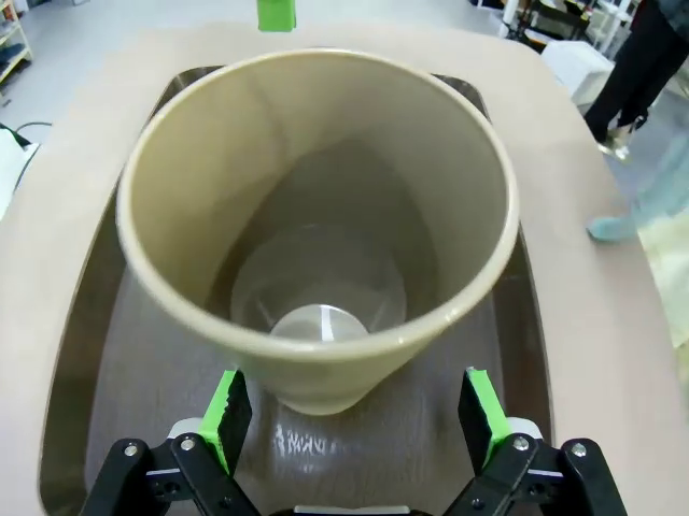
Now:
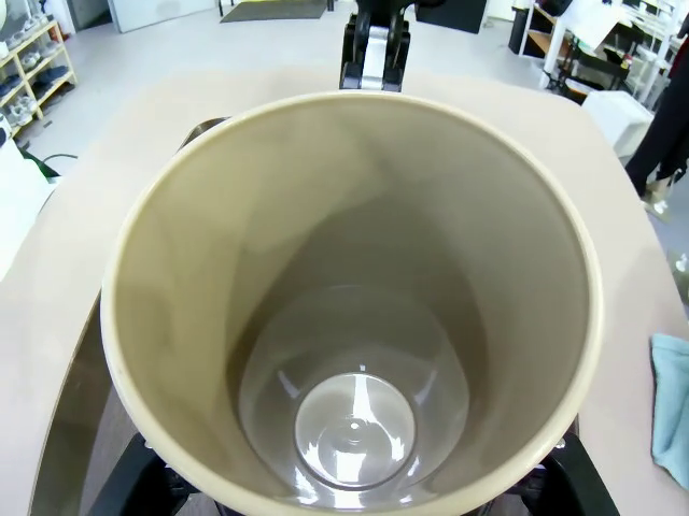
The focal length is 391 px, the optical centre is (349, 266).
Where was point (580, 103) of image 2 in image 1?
[539, 52]
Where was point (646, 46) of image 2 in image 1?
[607, 0]
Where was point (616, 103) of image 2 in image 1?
[575, 53]
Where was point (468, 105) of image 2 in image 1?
[427, 51]
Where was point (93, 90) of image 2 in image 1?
[48, 65]
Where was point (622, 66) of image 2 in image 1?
[582, 17]
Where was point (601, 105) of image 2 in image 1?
[560, 55]
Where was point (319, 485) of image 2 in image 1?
hidden
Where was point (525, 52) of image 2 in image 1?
[484, 3]
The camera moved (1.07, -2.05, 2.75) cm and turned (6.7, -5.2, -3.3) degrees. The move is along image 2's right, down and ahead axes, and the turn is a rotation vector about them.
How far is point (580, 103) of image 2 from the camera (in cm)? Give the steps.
In image 1: (539, 52)
Lens distortion: too large to triangulate
Depth ~ 209.5 cm
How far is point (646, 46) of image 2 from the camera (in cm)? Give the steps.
In image 1: (607, 0)
Lens distortion: too large to triangulate
Depth ~ 179.2 cm
